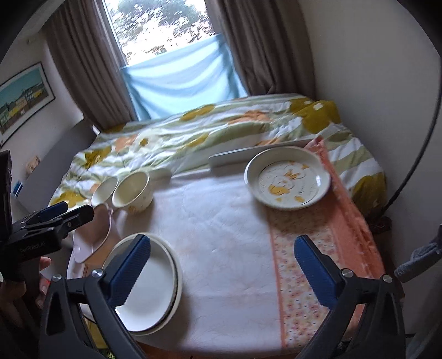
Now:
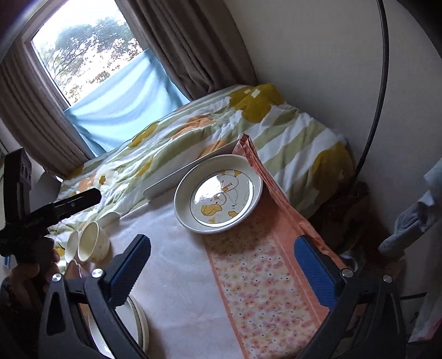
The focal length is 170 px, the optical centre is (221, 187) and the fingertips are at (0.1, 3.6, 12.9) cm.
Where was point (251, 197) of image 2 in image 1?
[316, 189]
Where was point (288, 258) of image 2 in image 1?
[340, 248]
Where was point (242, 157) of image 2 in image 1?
[313, 154]
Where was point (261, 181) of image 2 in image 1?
[329, 178]
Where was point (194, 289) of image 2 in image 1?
[247, 260]
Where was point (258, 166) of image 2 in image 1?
[328, 165]
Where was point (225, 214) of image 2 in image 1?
[292, 197]
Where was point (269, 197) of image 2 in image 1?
[332, 194]
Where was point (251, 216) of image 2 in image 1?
[315, 205]
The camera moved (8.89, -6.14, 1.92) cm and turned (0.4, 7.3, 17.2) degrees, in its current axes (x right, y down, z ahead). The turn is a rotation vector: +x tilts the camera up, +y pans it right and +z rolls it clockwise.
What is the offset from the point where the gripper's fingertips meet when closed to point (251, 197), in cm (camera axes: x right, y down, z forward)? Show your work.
In image 1: (316, 189)
Lens distortion: too large to triangulate
Depth ≈ 30.1 cm
Right of the camera = (x - centre x) × depth / focal length = (251 - 221) × 30.1 / 170 = 5.3 cm
Down from the camera = (y - centre y) × depth / focal length = (197 - 187) × 30.1 / 170 = 1.8 cm
Offset = (right, down, depth) - fingertips = (5.3, 1.8, 30.1) - (0.1, 3.6, 12.9) = (5.2, -1.8, 17.2) cm
Between the fingers? no
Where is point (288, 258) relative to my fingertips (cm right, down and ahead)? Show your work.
In image 1: (340, 248)
Lens distortion: too large to triangulate
Depth ≈ 22.1 cm
Right of the camera ≈ 9.9 cm
Down from the camera ≈ 10.5 cm
Offset = (right, down, depth) - fingertips = (9.9, 10.5, 22.1) - (0.1, 3.6, 12.9) = (9.8, 6.9, 9.2) cm
Between the fingers? no
